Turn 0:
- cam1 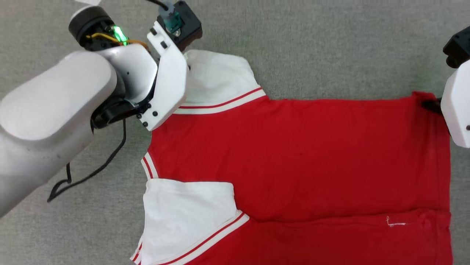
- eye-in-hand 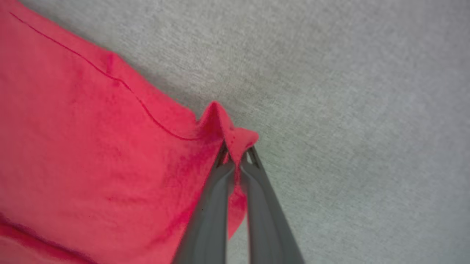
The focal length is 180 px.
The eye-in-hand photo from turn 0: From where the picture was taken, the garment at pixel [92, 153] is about 11.9 centimeters away.
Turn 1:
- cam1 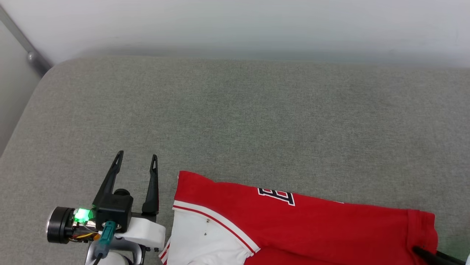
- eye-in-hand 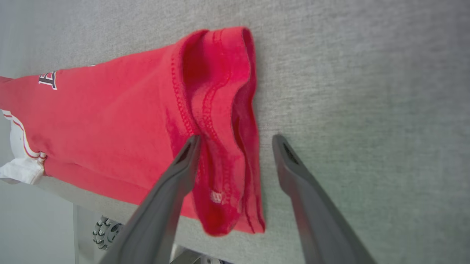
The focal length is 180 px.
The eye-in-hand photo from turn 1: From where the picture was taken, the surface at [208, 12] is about 12.0 centimeters away.
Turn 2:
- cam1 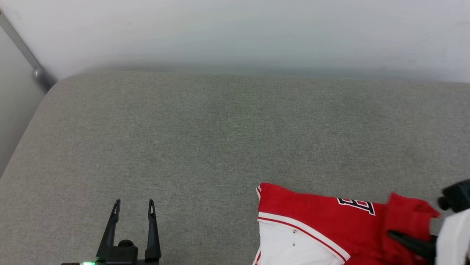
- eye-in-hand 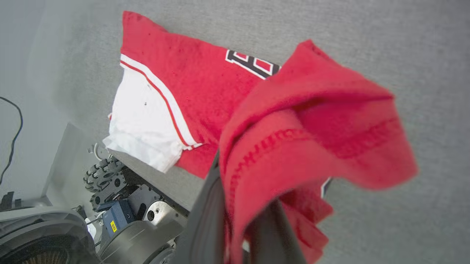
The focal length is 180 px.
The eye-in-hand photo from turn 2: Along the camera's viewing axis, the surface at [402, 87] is 14.3 centimeters out.
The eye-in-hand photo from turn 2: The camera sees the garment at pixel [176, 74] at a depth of 20.6 centimeters.
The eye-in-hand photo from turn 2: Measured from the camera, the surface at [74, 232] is 27.7 centimeters away.
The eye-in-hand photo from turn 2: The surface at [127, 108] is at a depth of 23.8 centimeters.
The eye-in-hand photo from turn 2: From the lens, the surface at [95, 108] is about 27.8 centimeters away.
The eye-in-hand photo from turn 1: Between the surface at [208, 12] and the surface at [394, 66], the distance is 11.0 centimeters.
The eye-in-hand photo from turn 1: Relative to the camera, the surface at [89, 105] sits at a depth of 16.8 centimeters.
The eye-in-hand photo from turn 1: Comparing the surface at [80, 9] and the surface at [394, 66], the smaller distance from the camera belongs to the surface at [394, 66].
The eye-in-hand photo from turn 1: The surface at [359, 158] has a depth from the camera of 9.0 centimeters.
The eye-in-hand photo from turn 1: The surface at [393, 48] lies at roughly 8.1 centimeters from the camera.
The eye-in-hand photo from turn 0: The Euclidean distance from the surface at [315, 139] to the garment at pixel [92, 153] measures 15.1 centimeters.
